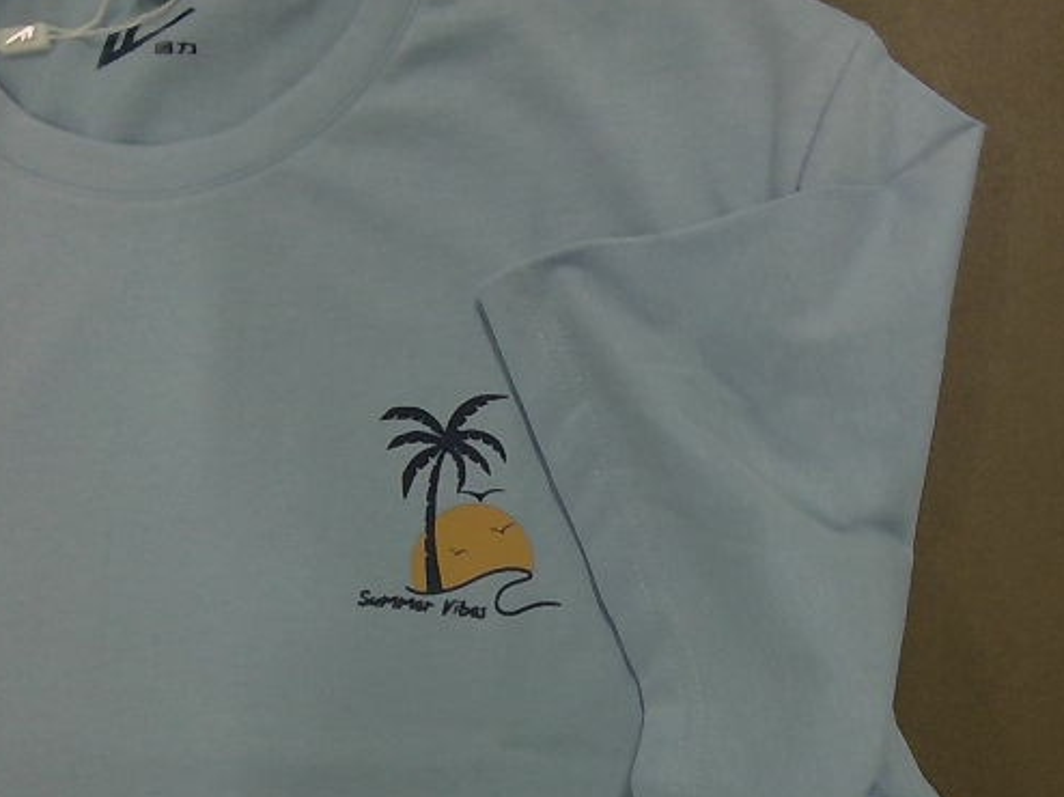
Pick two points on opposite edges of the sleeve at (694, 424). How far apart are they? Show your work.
Physical span ≈ 12.4 cm
Opposite edges: (518, 399), (925, 457)
Span in pixels = √((925 − 518)² + (457 − 399)²) = 411 px
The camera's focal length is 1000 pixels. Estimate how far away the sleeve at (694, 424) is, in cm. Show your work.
Distance = focal length × physical span ÷ span in pixels = 1000 × 12.4 ÷ 411 = 30.2 cm
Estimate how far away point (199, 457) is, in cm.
31.3
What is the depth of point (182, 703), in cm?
30.2
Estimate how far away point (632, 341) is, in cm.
30.5
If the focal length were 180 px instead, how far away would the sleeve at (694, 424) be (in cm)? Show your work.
Distance = focal length × physical span ÷ span in pixels = 180 × 12.4 ÷ 411 = 5.4 cm
